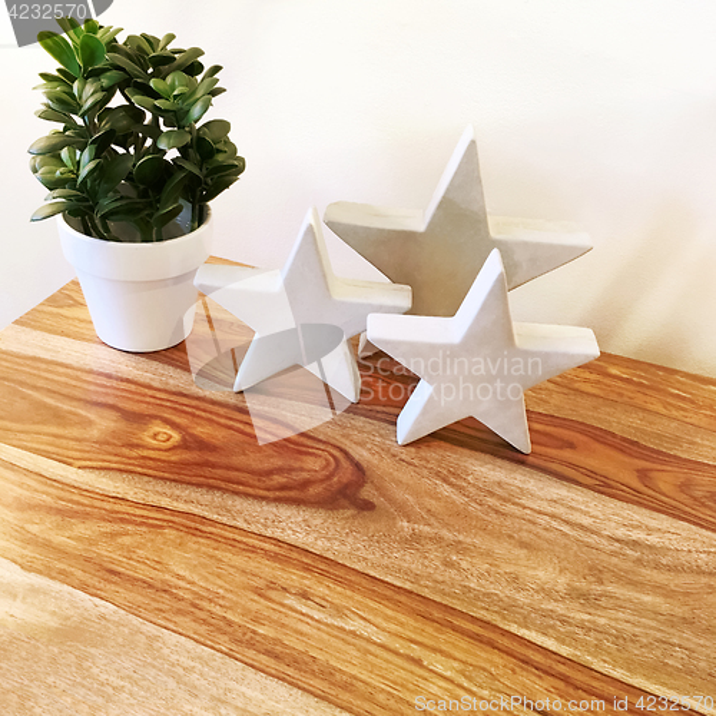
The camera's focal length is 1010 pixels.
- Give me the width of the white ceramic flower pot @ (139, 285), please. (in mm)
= 100
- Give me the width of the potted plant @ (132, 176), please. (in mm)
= 138
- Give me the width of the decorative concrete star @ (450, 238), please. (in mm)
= 191
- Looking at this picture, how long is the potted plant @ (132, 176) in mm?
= 219
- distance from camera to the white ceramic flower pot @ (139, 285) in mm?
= 722
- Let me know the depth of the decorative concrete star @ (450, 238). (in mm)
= 728
